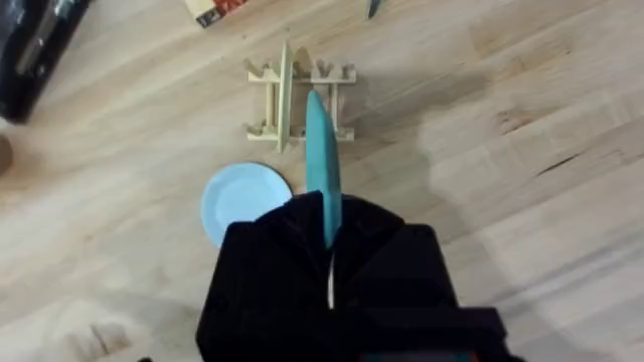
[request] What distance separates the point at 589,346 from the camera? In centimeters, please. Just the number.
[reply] 43.6
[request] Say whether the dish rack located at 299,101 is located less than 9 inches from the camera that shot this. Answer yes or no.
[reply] no
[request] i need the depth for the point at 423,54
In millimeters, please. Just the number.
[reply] 434
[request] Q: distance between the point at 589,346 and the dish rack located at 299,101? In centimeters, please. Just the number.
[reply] 45.1
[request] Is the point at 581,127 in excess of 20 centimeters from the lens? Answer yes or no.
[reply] yes
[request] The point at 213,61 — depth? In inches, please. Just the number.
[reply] 17.7
